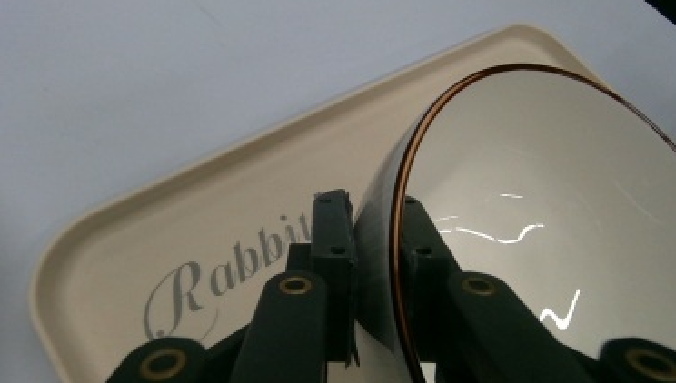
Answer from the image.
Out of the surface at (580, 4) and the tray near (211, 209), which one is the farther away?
surface at (580, 4)
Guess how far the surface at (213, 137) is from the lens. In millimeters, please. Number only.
206
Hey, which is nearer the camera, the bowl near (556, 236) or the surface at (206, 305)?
bowl near (556, 236)
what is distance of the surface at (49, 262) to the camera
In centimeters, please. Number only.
14.6
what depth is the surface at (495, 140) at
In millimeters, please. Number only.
114
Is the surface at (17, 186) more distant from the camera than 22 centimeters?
No
